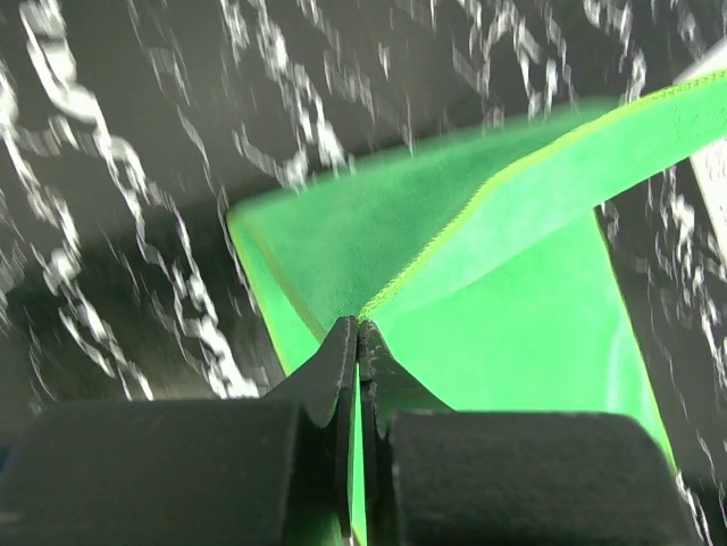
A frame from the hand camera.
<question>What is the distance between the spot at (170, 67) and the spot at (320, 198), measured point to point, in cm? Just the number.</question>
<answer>13.3</answer>
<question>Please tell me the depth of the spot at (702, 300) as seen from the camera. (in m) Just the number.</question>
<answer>0.437</answer>
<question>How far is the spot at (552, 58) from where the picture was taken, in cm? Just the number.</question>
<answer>39.6</answer>
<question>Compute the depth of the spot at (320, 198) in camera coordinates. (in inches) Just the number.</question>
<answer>12.6</answer>
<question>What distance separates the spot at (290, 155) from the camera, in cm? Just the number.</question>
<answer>31.9</answer>
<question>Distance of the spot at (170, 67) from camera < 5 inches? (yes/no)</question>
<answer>No</answer>
